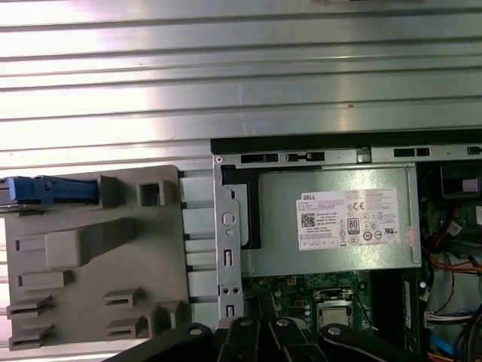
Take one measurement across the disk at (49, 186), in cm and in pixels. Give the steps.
Physical size ~ 2.4 cm
Edge pixels: (49, 176), (49, 204)
Size in the image = 204 - 176 = 28 px
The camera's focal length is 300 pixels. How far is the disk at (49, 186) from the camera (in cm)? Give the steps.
Distance = focal length * physical size / size in the image = 300 * 2.4 / 28 = 25.7 cm
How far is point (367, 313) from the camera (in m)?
0.357
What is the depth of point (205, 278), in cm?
37.4
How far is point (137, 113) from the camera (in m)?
0.379
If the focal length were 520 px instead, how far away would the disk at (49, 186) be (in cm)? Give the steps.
Distance = focal length * physical size / size in the image = 520 * 2.4 / 28 = 44.6 cm
